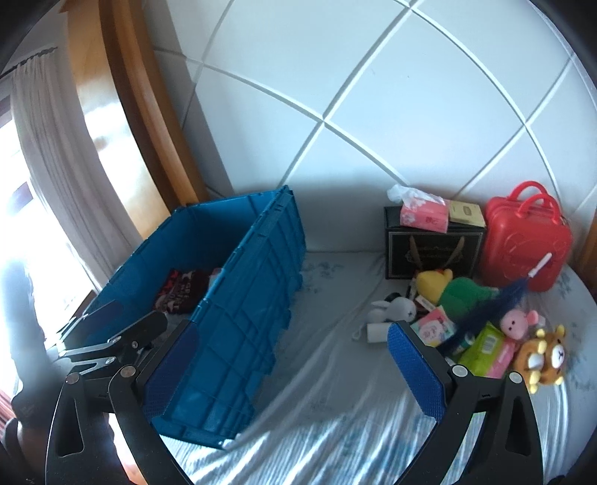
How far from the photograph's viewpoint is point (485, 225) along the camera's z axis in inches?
16.60

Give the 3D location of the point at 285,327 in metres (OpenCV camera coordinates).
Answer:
(-0.019, 0.163, 0.498)

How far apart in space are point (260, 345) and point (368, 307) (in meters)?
0.316

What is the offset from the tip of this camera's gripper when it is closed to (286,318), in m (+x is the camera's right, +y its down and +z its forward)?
(-0.018, 0.108, 0.379)

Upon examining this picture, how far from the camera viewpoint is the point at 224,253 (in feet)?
2.551

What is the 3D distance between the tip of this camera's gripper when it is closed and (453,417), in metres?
0.099

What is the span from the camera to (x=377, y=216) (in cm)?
66.0

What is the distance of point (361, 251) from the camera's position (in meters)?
0.756

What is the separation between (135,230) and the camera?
1186 millimetres

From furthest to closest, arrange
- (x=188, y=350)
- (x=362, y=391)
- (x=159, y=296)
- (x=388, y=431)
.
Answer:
(x=159, y=296)
(x=362, y=391)
(x=388, y=431)
(x=188, y=350)

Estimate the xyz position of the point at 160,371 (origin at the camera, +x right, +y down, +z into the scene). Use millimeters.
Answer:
(-53, 46, 71)

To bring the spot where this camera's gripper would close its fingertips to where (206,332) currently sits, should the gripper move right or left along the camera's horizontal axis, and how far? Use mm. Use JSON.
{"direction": "left", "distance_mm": 119}

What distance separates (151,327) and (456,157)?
0.700 meters

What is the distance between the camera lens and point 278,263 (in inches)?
18.67

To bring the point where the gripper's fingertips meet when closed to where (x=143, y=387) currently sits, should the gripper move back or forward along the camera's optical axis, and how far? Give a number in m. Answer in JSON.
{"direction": "back", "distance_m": 0.070}

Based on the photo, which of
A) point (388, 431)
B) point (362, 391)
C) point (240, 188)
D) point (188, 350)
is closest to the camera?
point (188, 350)

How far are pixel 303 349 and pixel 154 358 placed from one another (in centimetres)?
50.2

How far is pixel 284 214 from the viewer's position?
1.673 ft

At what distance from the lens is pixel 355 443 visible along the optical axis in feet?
1.065

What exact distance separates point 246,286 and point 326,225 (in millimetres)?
445

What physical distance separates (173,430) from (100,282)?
1281mm

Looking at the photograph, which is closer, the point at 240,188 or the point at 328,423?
the point at 328,423

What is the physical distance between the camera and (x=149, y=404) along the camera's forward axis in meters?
0.058

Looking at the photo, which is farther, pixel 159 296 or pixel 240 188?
pixel 240 188

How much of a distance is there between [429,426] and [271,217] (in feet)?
1.811

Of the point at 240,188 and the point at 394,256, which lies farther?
the point at 240,188

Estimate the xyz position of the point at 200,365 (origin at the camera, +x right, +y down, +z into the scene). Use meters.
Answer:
(-0.122, 0.144, 0.258)
